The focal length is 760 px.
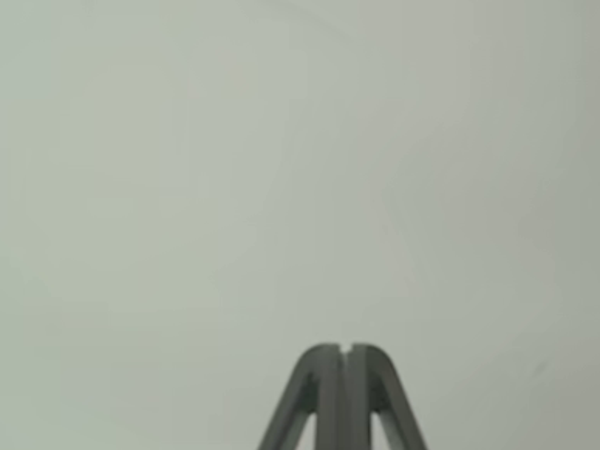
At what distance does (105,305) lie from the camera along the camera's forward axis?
61.3 centimetres

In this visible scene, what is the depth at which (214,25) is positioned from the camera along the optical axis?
534 mm

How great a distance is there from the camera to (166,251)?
59.6 centimetres

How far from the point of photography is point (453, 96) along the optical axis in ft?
1.816

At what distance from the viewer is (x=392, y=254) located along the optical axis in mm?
600

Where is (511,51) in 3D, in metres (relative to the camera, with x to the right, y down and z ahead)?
(0.148, -0.121, 0.542)

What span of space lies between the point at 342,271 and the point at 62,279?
21.9 cm

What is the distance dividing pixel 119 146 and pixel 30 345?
0.623 feet

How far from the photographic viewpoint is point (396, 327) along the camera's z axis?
0.624m

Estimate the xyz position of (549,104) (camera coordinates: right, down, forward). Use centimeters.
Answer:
(18.1, -8.8, 55.7)

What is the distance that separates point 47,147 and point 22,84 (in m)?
0.046

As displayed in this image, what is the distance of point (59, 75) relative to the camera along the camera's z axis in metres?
0.545

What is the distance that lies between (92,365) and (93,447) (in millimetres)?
86

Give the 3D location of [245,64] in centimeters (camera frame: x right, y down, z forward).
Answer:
(-3.8, -10.9, 54.3)

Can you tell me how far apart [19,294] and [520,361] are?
418 mm

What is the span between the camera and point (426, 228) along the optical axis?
1.943 ft

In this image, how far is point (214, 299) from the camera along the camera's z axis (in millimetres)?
613
